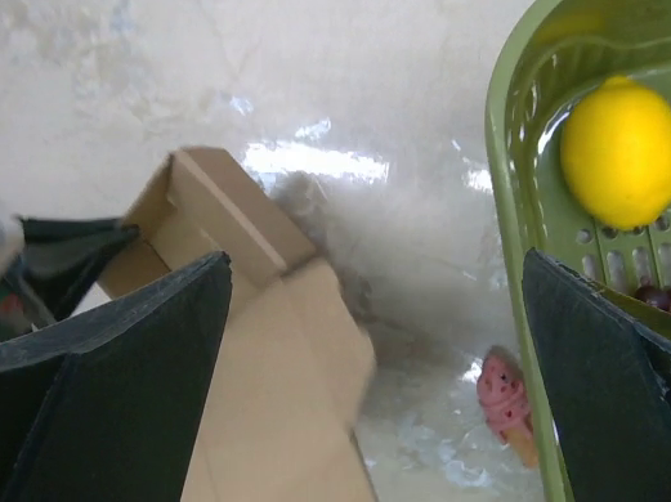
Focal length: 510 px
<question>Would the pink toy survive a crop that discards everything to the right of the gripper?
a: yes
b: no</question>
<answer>b</answer>
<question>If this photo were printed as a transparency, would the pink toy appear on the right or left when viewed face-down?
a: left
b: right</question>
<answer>a</answer>
